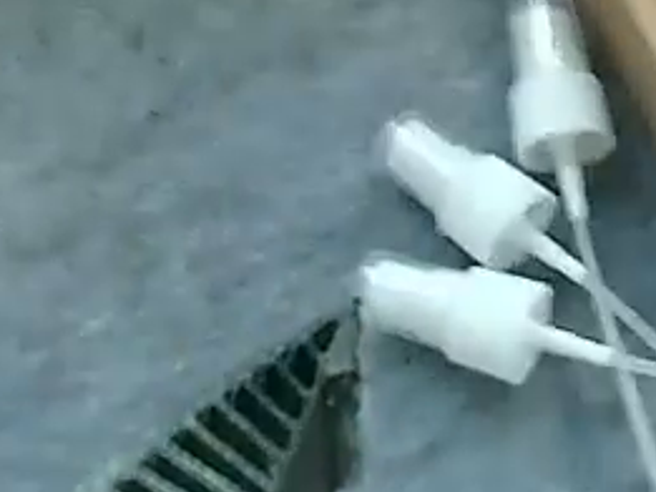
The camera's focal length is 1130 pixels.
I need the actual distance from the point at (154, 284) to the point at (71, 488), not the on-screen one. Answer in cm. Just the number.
5.0
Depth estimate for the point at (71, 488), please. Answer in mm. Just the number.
265
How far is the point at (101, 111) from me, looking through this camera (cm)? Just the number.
30.3
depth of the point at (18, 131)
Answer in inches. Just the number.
12.0
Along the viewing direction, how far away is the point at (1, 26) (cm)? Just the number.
31.8
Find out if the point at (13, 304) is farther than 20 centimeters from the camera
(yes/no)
yes
